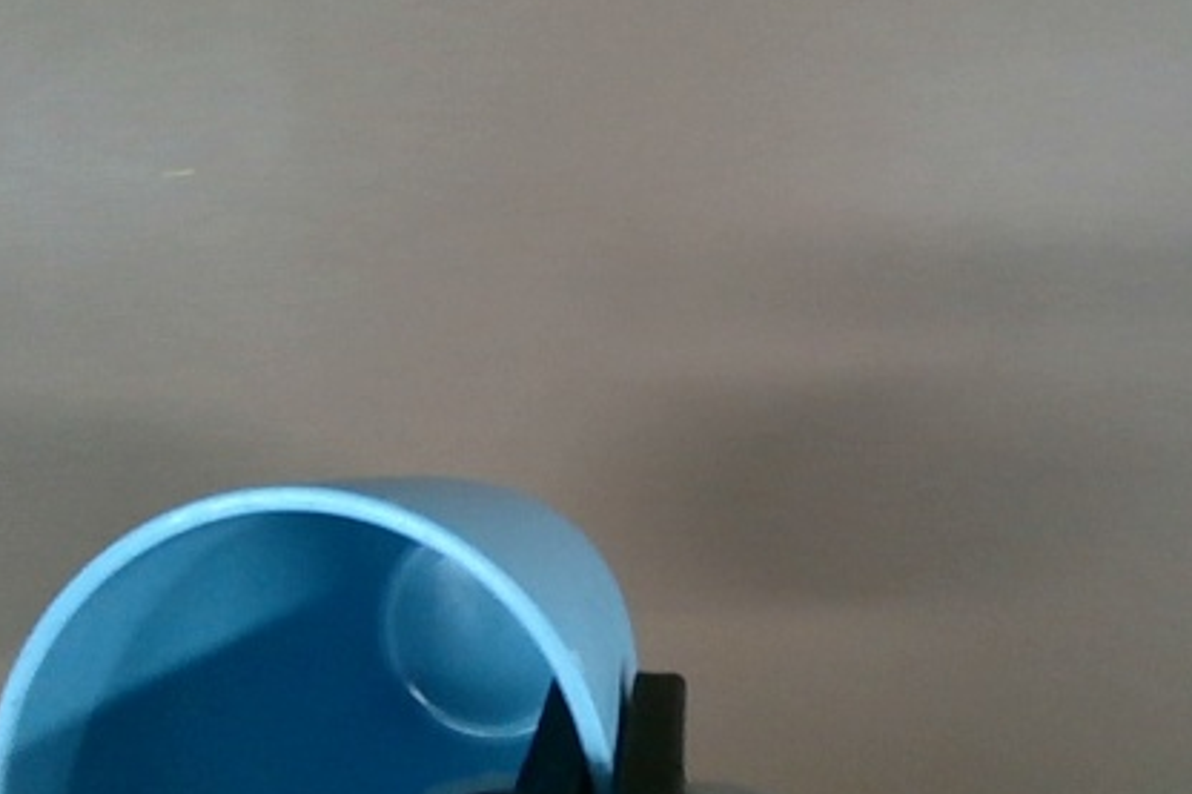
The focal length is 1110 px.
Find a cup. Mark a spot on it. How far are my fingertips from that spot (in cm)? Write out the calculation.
Where the fingertips would meet: pixel (615, 782), depth ≈ 16.4 cm
Cup: pixel (328, 649), depth ≈ 19.6 cm
Forward = object depth - fingertip depth = 19.6 - 16.4 = 3.2 cm
Right of the fingertips ≈ -5.3 cm
Down from the fingertips ≈ -1.1 cm
Distance = √(forward² + right² + down²) = √(3.2² + (-5.3)² + (-1.1)²) = 6.3 cm
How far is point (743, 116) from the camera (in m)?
0.367
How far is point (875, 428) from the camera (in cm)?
38.5
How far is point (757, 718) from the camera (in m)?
0.392
